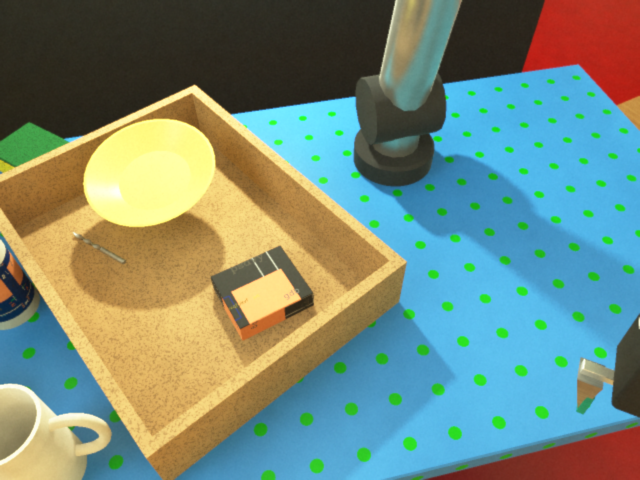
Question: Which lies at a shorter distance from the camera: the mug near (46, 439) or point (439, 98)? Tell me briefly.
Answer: Looks like the mug near (46, 439).

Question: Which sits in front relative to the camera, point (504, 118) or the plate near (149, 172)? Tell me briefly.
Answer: That would be the plate near (149, 172).

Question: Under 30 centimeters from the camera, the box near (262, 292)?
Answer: no

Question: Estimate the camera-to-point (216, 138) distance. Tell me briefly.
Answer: 76.0 centimeters from the camera.

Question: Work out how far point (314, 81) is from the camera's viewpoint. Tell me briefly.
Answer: Somewhere near 100.9 centimeters.

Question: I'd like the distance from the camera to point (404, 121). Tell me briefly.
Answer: Roughly 66.2 centimeters from the viewpoint.

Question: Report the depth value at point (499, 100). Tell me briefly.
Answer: 85.1 centimeters or so.

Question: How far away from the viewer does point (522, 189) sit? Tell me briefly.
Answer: The depth is 73.0 centimeters.

